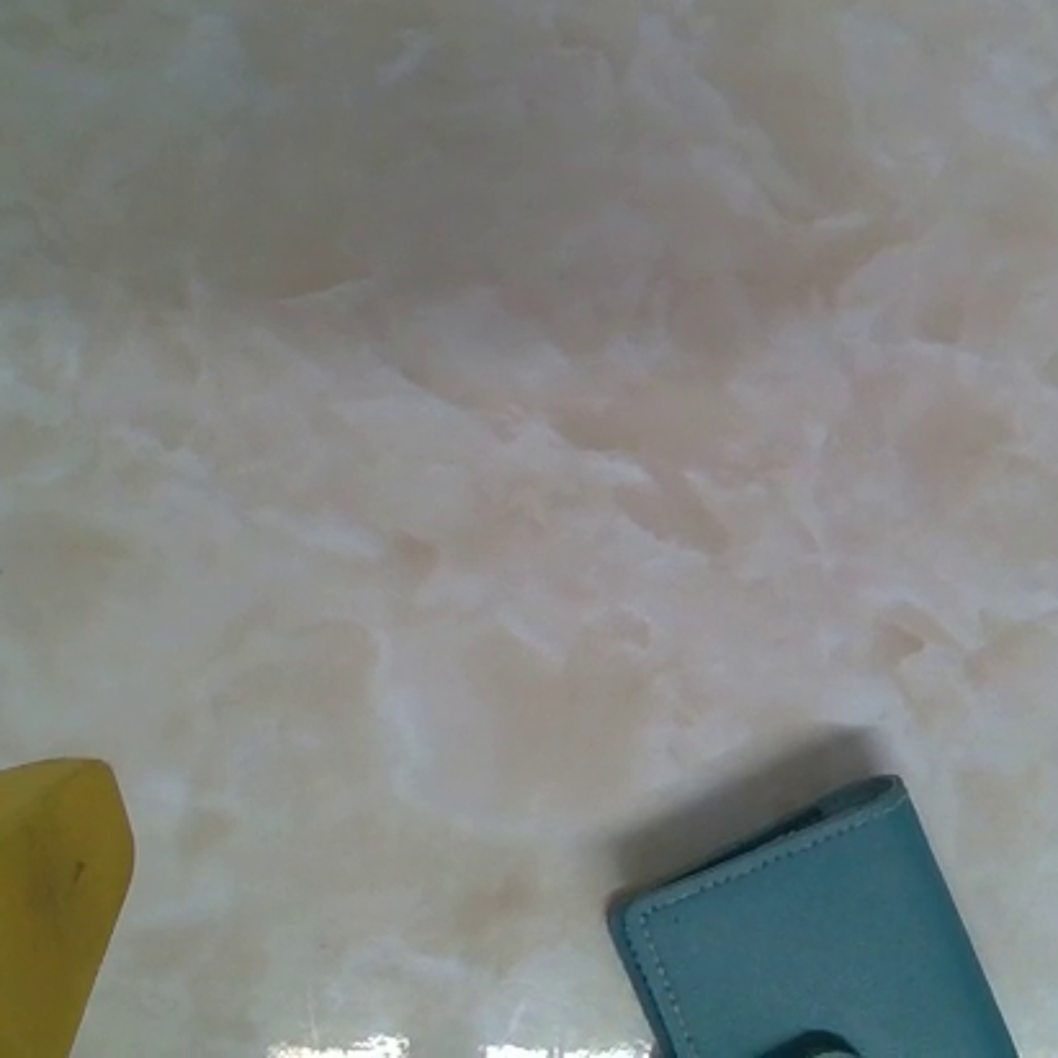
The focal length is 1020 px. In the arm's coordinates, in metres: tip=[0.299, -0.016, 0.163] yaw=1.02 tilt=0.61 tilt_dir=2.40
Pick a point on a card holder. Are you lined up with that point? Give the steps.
Card holder: at (814, 940)
Going straight down, the gripper lands at: (546, 679)
Offset right in the picture ≈ 0.060 m
Offset up in the picture ≈ -0.055 m
Picture right, in the arm's axes = (cos(yaw), sin(yaw)) = (cos(1.02), sin(1.02)) = (0.523, 0.852)
Picture up, in the arm's axes = (-sin(yaw), cos(yaw)) = (-0.852, 0.523)
Move = offset right × picture right + offset up × picture up = 0.060 × (0.523, 0.852) + (-0.055) × (-0.852, 0.523) = (0.078, 0.022) m
Goal = tip + move = (0.299, -0.016) + (0.078, 0.022) = (0.377, 0.006) m
Length of the move = √(0.078² + 0.022²) = 0.081 m
Lined up (within 0.02 m)? 0.081 ≥ 0.02, so no
